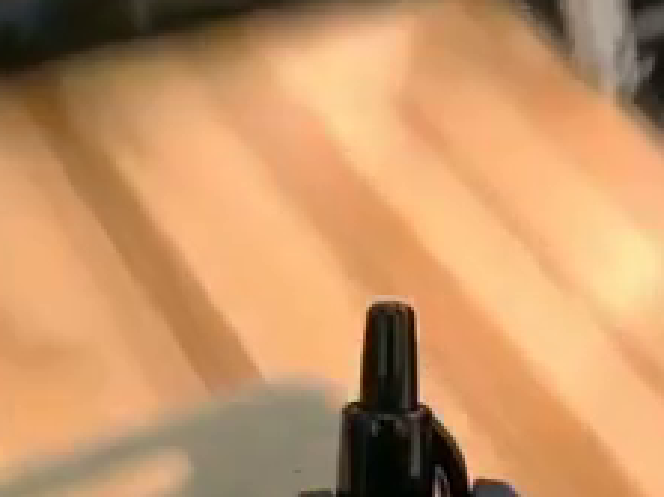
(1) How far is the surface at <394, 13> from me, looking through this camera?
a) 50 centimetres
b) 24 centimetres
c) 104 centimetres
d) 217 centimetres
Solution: a
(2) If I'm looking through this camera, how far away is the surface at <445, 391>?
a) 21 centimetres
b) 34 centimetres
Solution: b
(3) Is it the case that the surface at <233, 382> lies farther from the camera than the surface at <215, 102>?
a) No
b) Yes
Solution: a
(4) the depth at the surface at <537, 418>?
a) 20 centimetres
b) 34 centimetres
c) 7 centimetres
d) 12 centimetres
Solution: b
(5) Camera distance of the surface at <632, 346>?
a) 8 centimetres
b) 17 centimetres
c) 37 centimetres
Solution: c
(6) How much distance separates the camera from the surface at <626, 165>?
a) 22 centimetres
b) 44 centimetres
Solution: b
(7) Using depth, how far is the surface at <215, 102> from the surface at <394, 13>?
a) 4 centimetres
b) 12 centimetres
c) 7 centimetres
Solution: b
